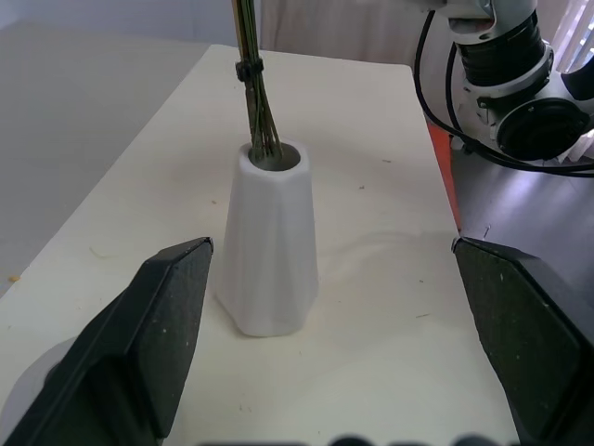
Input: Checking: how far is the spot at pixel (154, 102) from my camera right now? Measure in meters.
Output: About 0.528 m
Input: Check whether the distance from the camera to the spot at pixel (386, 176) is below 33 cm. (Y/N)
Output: N
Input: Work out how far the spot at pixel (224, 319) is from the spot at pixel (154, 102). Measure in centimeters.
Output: About 38.1 cm
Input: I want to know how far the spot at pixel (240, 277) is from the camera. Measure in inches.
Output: About 9.3 in
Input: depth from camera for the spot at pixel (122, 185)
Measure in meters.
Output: About 0.393 m
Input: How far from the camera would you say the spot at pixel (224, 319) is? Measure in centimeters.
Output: About 28.3 cm
